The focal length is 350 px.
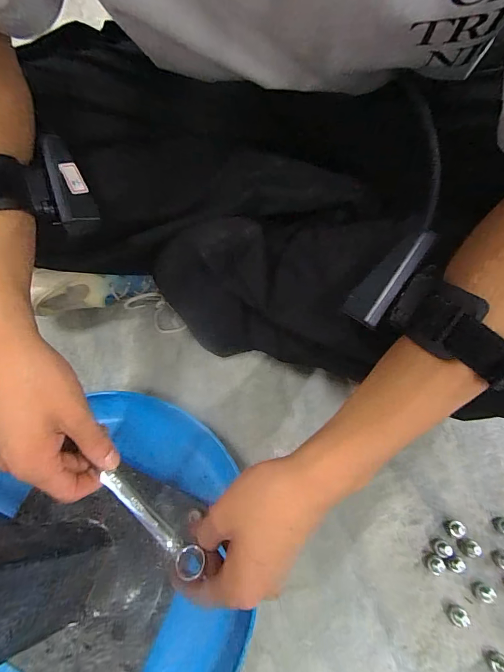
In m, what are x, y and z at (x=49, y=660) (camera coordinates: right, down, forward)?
(-0.158, 0.252, 0.269)

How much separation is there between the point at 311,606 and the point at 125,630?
152 mm

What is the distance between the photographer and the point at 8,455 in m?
0.219

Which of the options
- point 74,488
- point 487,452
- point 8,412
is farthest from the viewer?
point 487,452

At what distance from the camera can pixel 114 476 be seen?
26.5 centimetres

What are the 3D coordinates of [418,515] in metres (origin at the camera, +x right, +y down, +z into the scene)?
(0.156, 0.168, 0.324)

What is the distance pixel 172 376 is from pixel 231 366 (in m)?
0.068

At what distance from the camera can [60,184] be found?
0.260 m

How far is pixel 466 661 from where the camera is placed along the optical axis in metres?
0.281

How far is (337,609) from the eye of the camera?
0.974 feet

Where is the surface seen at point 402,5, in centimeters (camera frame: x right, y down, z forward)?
(7.1, -15.6, 16.3)

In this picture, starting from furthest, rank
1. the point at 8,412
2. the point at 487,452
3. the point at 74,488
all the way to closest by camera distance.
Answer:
the point at 487,452 → the point at 74,488 → the point at 8,412

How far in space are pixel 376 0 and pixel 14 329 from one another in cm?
26.4

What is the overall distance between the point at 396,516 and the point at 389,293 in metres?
0.225

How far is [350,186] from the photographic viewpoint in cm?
29.1

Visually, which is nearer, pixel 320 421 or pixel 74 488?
pixel 74 488

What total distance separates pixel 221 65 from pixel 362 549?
41.9 cm

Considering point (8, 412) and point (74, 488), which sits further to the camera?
point (74, 488)

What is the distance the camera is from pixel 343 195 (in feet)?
0.966

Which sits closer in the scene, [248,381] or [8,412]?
[8,412]

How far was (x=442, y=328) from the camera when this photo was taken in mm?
180

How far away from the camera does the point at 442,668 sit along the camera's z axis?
0.917ft

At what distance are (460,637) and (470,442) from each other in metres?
0.163
